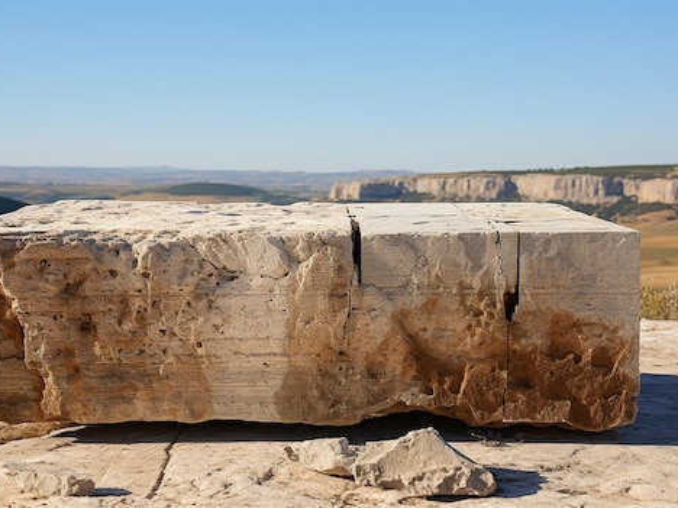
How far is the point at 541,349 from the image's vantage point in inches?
164

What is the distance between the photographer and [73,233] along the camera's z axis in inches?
159

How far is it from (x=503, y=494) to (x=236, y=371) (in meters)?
1.38

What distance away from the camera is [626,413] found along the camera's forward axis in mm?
4162

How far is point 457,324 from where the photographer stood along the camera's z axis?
4119 millimetres

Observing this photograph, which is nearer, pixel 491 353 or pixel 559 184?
pixel 491 353

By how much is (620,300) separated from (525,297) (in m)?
0.43

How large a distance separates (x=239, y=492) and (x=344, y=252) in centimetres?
121

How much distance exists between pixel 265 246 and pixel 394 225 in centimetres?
67

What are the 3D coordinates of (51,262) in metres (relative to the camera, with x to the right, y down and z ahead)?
(-1.34, 0.04, 4.02)

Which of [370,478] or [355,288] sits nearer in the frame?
[370,478]

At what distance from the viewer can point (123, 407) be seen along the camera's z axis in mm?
4145

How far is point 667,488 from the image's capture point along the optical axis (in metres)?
3.49

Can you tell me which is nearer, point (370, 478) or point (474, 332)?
point (370, 478)

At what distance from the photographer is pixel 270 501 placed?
10.8ft

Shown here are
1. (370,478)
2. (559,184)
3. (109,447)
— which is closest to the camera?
(370,478)

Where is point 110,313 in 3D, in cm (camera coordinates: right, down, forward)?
(-108, 28, 408)

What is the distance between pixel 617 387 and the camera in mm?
4168

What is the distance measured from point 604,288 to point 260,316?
159 cm

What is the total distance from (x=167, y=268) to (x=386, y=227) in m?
1.05

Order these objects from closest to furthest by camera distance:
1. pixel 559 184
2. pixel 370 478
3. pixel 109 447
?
pixel 370 478 → pixel 109 447 → pixel 559 184

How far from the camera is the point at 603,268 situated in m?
4.06

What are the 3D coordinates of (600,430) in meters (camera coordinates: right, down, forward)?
(1.24, 0.84, 4.22)
